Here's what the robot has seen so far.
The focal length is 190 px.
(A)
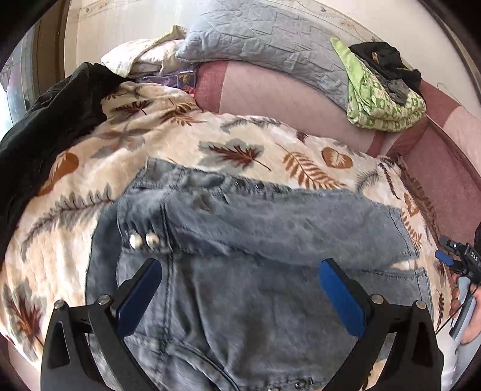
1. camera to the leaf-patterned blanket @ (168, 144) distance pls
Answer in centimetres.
About 35.3 centimeters.
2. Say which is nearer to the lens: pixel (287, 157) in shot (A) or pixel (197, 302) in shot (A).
Pixel (197, 302) in shot (A).
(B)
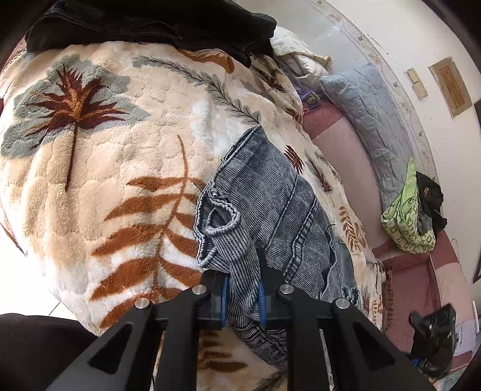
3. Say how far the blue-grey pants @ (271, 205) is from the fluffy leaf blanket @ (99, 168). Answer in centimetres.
About 12.7 centimeters.
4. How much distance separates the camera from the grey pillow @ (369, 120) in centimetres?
About 50.4 centimeters.
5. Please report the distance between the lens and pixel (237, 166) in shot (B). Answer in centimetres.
About 14.5 centimeters.
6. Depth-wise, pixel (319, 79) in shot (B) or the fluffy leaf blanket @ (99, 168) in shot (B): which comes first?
The fluffy leaf blanket @ (99, 168) in shot (B).
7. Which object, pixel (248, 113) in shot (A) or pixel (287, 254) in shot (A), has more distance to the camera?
Pixel (248, 113) in shot (A).
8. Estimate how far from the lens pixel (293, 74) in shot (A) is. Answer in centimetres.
About 47.0 centimeters.
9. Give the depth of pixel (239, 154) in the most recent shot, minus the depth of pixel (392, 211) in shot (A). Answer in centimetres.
-22.4 centimeters.
